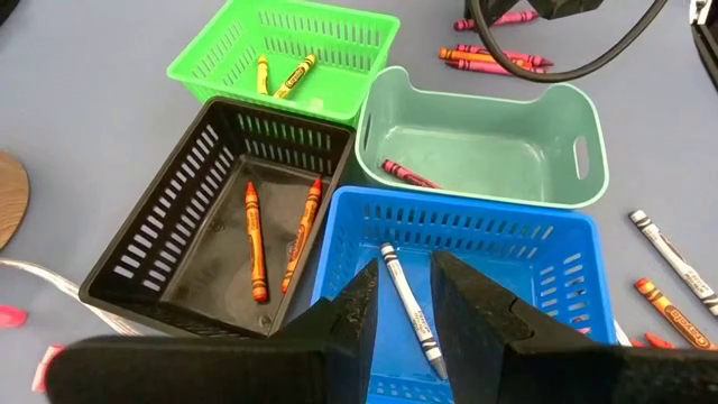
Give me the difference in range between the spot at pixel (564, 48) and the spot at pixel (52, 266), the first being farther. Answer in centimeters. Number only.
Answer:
9.8
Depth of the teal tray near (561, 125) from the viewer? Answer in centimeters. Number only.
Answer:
26.6
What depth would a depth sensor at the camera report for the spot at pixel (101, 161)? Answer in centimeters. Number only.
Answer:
30.2
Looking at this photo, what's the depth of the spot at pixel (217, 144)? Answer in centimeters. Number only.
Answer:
26.9
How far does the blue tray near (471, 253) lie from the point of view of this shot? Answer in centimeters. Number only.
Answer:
25.1
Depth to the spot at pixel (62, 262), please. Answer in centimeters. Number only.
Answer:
26.0
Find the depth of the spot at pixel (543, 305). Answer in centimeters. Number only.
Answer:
22.9
